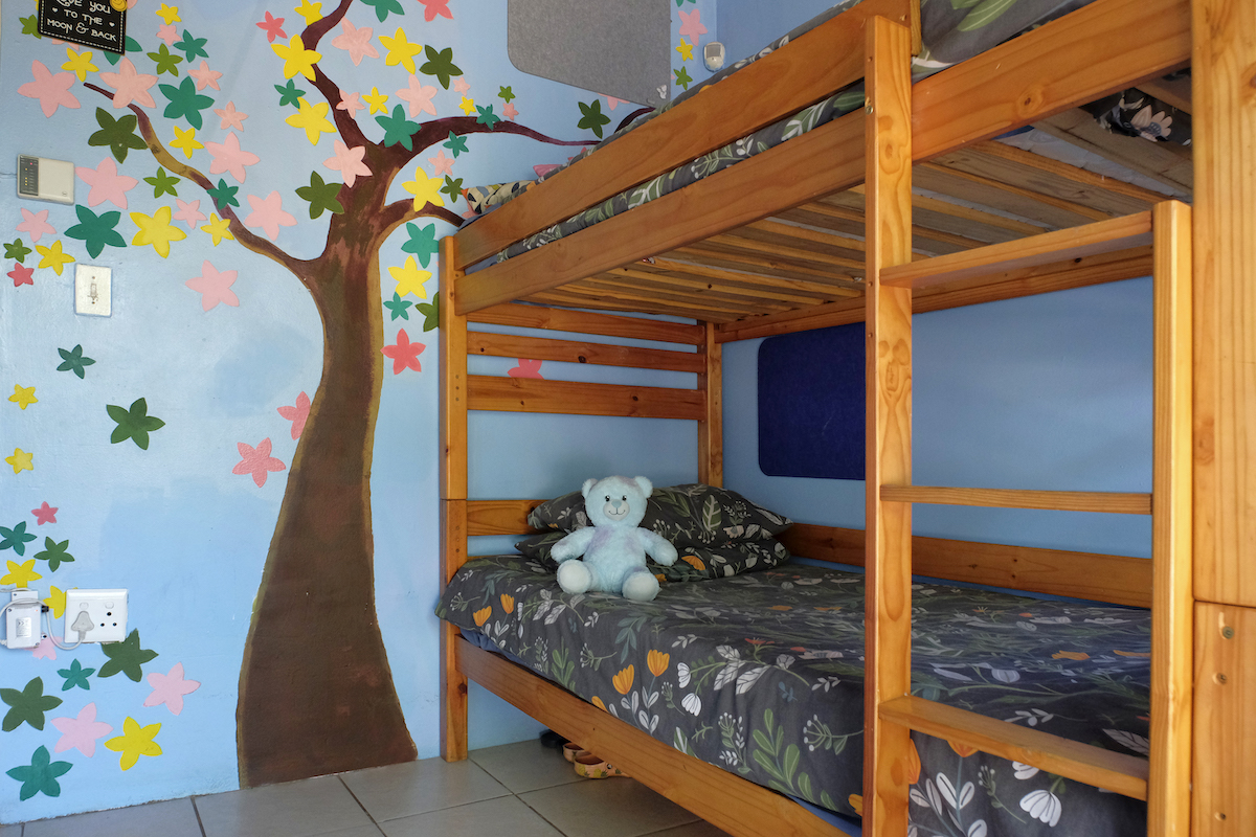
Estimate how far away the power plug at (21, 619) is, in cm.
197.7
